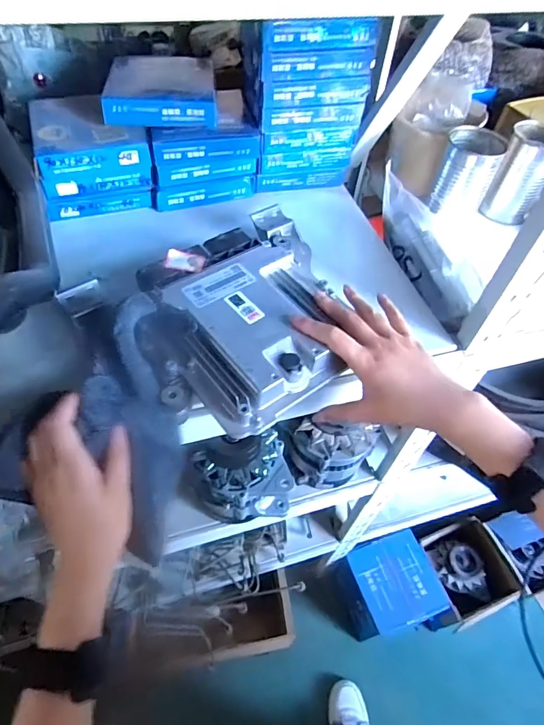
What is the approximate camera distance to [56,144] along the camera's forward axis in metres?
0.53

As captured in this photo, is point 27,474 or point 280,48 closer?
point 27,474

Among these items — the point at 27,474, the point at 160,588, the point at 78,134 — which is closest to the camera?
the point at 27,474

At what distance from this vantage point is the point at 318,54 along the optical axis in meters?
0.51

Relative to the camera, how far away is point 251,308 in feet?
1.41

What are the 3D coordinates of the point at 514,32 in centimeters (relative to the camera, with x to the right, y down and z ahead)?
(39.4, -53.6, 73.6)

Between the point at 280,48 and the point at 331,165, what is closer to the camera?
the point at 280,48

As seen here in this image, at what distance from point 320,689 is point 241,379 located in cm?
119.5

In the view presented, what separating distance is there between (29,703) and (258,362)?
0.29 m

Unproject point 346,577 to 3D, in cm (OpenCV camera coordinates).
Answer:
(21.8, 62.8, 132.1)

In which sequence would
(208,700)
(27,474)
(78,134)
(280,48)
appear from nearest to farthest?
(27,474)
(280,48)
(78,134)
(208,700)

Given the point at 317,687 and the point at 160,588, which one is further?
the point at 317,687

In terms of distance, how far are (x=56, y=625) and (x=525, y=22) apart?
3.368 feet

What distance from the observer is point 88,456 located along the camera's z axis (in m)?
0.36

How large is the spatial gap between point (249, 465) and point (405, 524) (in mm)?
666

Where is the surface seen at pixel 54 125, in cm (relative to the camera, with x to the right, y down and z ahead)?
(-26.8, -29.1, 55.7)

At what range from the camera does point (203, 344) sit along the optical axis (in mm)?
409

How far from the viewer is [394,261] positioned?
28.56 inches

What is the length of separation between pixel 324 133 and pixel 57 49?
0.40 meters

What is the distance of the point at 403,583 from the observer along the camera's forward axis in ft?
3.82

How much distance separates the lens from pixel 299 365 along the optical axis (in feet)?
1.31

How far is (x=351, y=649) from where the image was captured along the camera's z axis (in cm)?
125.9

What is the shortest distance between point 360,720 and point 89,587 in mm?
1077
